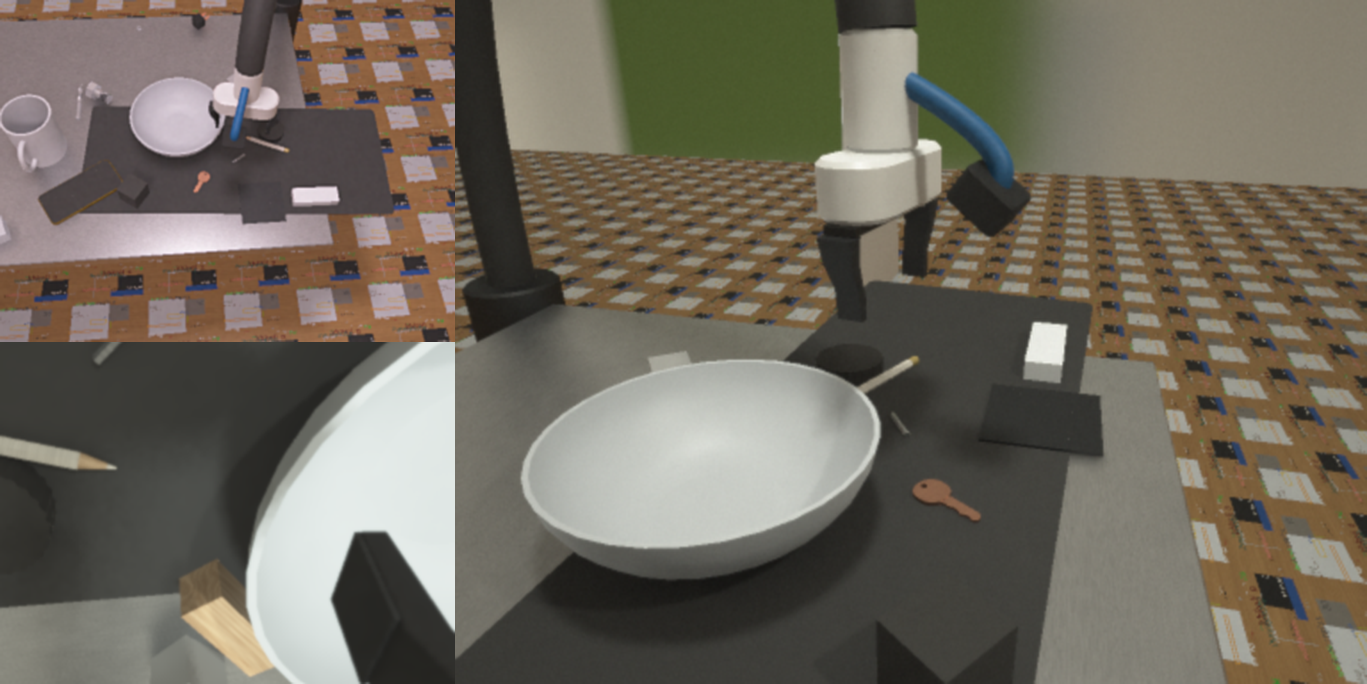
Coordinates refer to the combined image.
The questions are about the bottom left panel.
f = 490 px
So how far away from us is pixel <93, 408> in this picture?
Approx. 170 millimeters
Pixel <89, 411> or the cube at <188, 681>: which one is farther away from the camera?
The cube at <188, 681>
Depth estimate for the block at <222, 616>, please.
Approx. 215 millimeters
